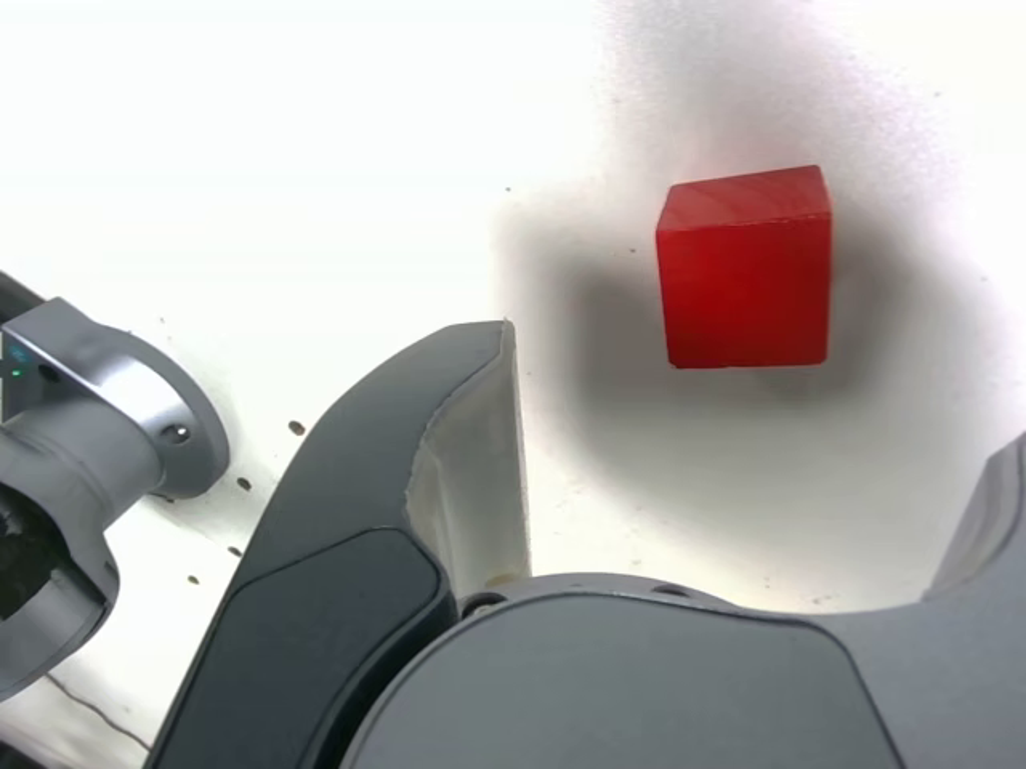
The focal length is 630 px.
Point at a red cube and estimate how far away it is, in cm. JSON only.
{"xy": [743, 241], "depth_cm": 14.9}
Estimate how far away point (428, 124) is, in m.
0.196
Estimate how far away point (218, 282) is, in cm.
26.1
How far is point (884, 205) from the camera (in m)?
0.170
